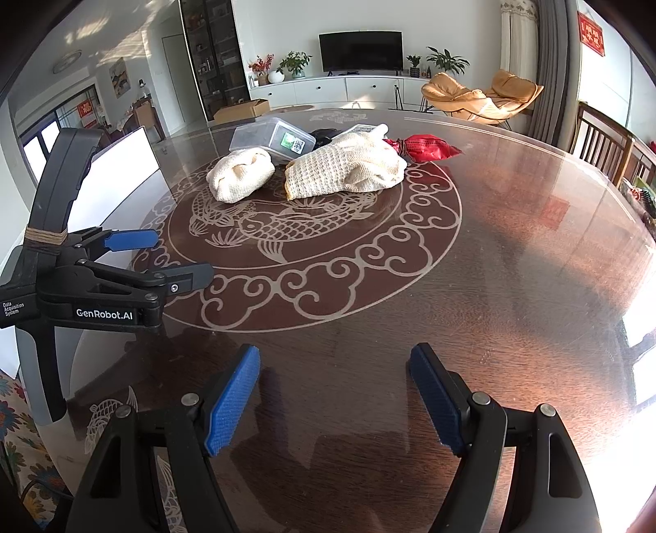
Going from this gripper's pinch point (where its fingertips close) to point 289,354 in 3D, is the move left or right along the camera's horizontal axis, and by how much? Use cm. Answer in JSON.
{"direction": "left", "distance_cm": 2.4}

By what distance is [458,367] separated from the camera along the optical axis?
11.4 centimetres

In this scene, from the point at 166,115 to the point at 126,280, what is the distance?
4942 mm

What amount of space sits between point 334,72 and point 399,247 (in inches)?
118.83

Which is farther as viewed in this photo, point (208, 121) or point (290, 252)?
point (208, 121)

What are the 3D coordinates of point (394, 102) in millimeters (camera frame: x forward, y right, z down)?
(2083, 641, -1856)

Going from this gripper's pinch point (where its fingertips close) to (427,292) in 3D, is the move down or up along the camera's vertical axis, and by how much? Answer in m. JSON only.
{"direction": "up", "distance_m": 0.030}

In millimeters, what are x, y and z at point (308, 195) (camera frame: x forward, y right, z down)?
(209, -20, -74)

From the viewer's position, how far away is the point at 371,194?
21.7 cm

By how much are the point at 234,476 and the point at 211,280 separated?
12.7 cm

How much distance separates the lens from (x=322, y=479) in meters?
0.09

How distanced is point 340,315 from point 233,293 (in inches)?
2.89

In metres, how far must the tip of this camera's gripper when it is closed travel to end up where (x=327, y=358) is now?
0.006

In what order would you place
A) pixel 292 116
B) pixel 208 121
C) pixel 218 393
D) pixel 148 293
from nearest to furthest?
pixel 218 393 → pixel 148 293 → pixel 292 116 → pixel 208 121

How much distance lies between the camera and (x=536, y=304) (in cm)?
12.9

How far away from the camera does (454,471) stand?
0.08 m

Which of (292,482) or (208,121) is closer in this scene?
(292,482)

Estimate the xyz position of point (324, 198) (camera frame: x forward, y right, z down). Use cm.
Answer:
(21.9, -0.7, -7.5)

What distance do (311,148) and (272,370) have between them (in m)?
0.21

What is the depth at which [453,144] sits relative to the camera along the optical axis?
0.30m

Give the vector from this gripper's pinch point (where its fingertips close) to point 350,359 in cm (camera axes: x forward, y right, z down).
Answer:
(-0.4, 0.8, 0.4)

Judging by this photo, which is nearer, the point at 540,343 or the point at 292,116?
the point at 540,343

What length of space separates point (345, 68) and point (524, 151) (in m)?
2.75

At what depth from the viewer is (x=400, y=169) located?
0.19m

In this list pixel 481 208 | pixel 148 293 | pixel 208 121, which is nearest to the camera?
pixel 148 293

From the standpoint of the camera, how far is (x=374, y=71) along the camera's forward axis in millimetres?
2009

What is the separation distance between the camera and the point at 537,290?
0.14 metres
